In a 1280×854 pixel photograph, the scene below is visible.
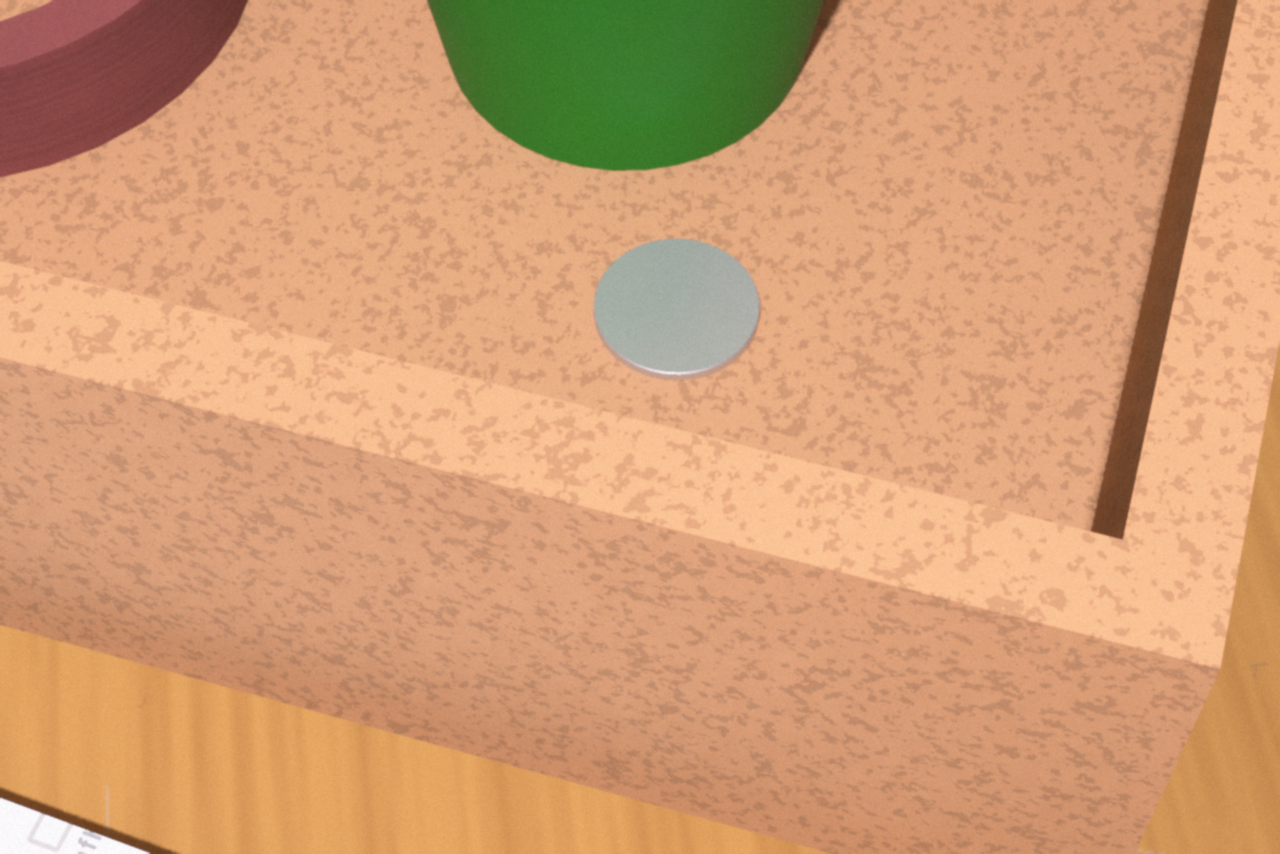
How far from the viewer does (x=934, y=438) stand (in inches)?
13.28

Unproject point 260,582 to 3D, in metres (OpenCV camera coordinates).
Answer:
(-0.047, 0.019, 0.288)

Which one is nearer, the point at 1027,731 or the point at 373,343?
the point at 1027,731

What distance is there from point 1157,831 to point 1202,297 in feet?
0.270

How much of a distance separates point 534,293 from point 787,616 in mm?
110

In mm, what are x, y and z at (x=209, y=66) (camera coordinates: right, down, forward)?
(-70, -59, 376)

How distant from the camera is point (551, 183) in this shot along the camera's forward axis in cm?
36.3

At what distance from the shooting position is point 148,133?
1.210 feet

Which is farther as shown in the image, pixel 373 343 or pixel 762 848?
pixel 373 343

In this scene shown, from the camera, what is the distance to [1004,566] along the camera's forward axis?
0.244m

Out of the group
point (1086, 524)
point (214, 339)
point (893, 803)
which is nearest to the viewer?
point (214, 339)

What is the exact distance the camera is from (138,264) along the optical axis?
355 millimetres

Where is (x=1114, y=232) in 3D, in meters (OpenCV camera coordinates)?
(0.073, -0.030, 0.357)

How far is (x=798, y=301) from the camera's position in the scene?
351 mm

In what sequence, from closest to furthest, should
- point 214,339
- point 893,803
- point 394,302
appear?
1. point 214,339
2. point 893,803
3. point 394,302

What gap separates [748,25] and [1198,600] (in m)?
0.129

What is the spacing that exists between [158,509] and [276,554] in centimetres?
1.5

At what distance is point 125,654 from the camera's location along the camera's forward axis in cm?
32.0

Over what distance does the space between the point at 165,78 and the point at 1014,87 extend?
13.6cm

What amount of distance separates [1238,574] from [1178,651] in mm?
95

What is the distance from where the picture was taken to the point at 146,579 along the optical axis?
0.297 m

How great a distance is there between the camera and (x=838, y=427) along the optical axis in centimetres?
33.8

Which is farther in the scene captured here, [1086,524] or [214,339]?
[1086,524]
